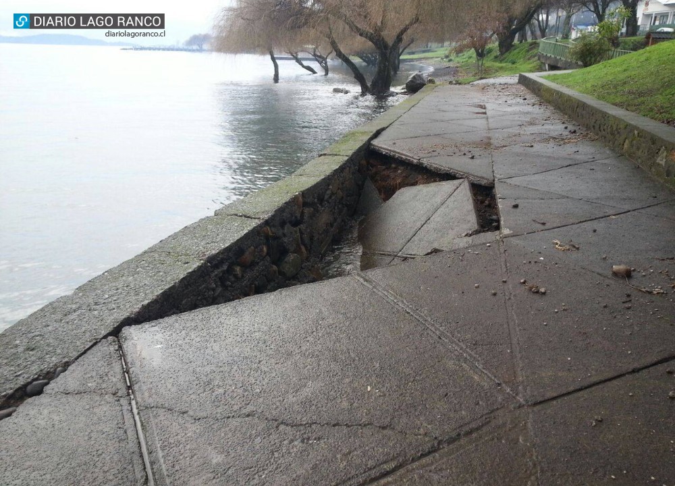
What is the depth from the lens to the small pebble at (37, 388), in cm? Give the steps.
Edges: (25, 390), (49, 382)
Real span parallel to the image plane ≈ 8.4 cm
Apparent span = √((49 − 25)² + (390 − 382)²) = 25 px
Focal length ≈ 470 px
Depth = focal length × real span ÷ apparent span = 470 × 8.4 ÷ 25 = 157.9 cm
